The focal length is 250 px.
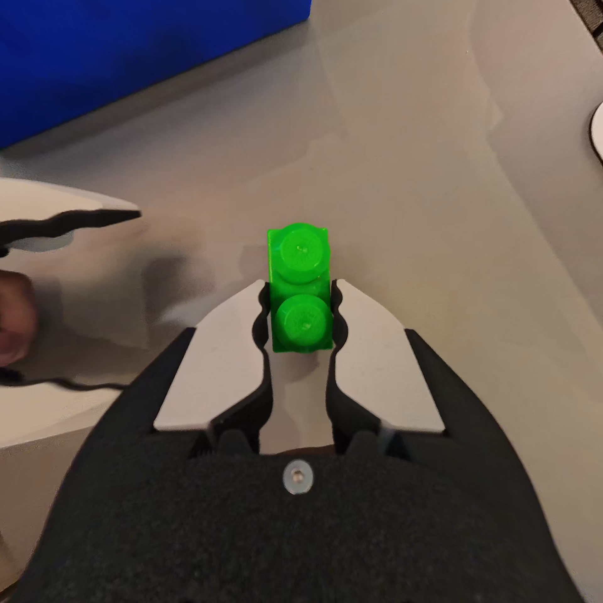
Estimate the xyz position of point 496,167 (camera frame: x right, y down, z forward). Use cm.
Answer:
(14.8, -10.2, 19.2)

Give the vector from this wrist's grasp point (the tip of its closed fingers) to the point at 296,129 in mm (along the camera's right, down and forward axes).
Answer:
(-3, -123, 51)

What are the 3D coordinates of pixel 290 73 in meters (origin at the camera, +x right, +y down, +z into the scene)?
(-0.008, -0.176, 0.194)

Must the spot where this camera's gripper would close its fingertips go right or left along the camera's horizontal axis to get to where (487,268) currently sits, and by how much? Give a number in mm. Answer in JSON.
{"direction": "right", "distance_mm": 142}

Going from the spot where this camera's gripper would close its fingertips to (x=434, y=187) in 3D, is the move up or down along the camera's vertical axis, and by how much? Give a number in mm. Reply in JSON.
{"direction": "up", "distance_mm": 77}

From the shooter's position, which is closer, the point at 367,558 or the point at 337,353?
the point at 367,558

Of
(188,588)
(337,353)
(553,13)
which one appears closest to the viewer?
(188,588)

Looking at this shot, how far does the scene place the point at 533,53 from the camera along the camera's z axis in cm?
19.2

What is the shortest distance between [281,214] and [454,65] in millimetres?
174

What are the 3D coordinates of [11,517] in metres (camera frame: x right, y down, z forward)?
(-0.223, 0.166, 0.194)

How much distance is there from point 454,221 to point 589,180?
0.347 ft

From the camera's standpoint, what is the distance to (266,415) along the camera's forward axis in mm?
76

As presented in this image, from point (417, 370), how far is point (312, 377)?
126mm

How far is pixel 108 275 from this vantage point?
0.20 meters

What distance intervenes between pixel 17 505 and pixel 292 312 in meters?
0.28

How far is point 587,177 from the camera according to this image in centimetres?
19.1

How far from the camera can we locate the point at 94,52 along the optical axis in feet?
0.51

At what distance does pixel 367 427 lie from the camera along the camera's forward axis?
6.6cm

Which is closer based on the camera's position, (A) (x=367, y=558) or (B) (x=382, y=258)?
(A) (x=367, y=558)

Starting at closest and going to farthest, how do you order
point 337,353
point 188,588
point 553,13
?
point 188,588 < point 337,353 < point 553,13

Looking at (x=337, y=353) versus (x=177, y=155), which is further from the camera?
(x=177, y=155)

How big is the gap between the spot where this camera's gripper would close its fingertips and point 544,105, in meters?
0.24

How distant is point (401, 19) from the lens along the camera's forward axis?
19.3 cm

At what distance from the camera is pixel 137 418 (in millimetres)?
63

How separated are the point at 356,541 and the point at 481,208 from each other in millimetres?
227

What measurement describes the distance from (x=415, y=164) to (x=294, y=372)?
0.604 ft

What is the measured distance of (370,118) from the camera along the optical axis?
194 millimetres
